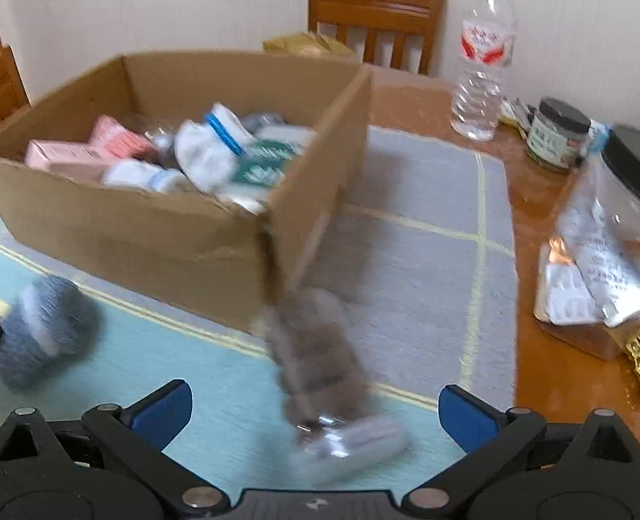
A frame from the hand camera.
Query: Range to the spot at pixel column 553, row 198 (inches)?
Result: Roughly 14.6 in.
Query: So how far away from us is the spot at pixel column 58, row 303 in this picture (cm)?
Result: Roughly 19.8 cm.
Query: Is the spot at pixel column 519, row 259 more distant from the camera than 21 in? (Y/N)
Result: N.
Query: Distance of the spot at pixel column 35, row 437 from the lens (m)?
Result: Roughly 0.060 m.
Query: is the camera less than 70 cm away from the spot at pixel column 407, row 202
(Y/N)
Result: Y.
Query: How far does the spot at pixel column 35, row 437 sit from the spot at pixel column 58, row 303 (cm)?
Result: Roughly 17.1 cm.
